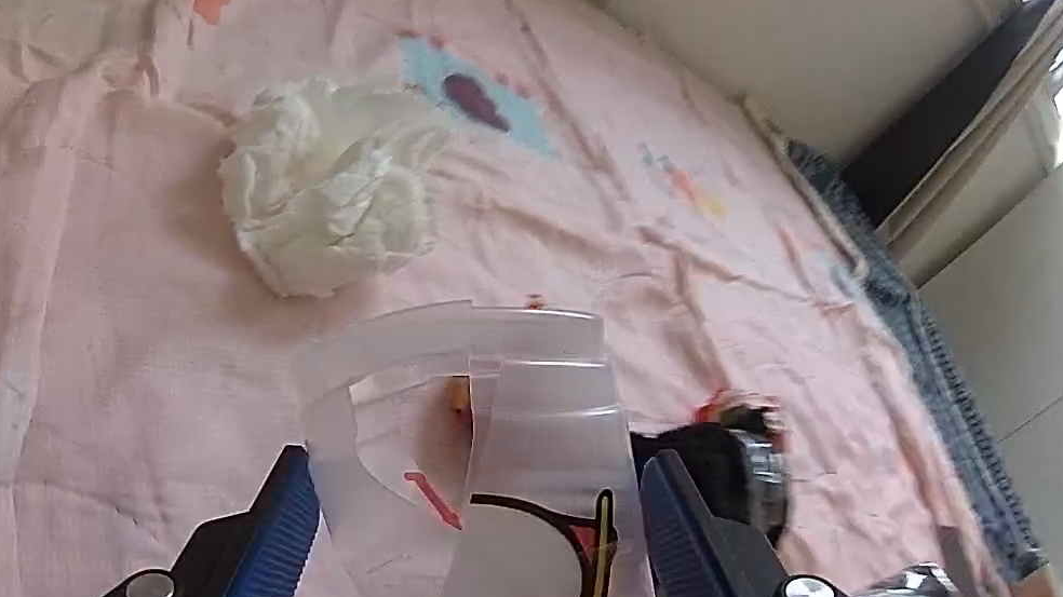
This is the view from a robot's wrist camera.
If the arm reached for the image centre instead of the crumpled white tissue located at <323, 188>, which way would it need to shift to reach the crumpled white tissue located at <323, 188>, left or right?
left

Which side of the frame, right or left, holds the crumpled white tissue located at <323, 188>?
left

